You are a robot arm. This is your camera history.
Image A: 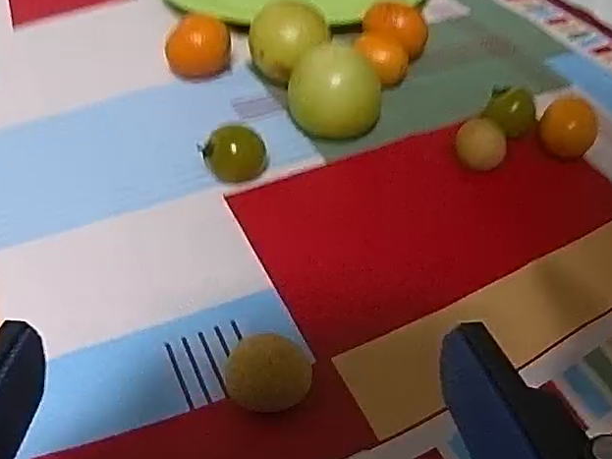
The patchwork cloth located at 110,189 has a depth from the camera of 29.3 centimeters.
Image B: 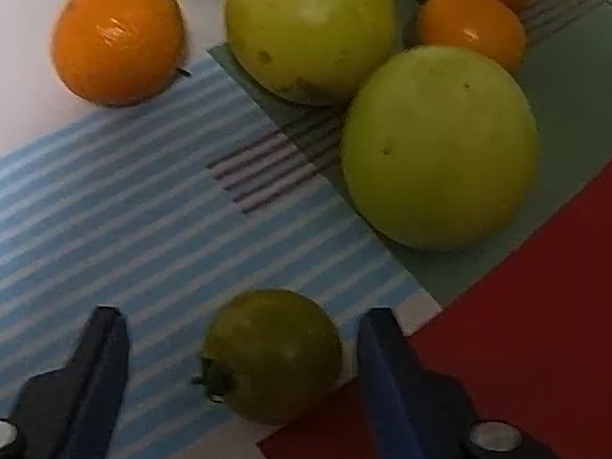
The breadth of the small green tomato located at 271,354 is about 2.8 centimeters.
